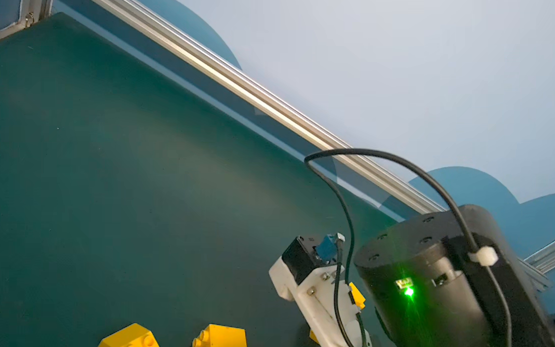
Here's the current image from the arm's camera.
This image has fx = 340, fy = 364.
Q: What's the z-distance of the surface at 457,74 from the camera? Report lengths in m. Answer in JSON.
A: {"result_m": 0.643}
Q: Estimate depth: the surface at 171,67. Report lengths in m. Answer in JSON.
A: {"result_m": 0.598}
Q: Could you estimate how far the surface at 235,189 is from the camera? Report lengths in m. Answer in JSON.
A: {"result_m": 0.493}
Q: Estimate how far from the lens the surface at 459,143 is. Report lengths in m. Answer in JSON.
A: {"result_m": 0.720}
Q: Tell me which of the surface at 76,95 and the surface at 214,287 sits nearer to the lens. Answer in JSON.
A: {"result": "surface at 214,287"}
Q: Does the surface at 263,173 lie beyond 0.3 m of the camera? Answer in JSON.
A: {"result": true}
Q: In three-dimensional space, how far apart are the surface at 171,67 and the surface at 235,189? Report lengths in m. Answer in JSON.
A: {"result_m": 0.260}
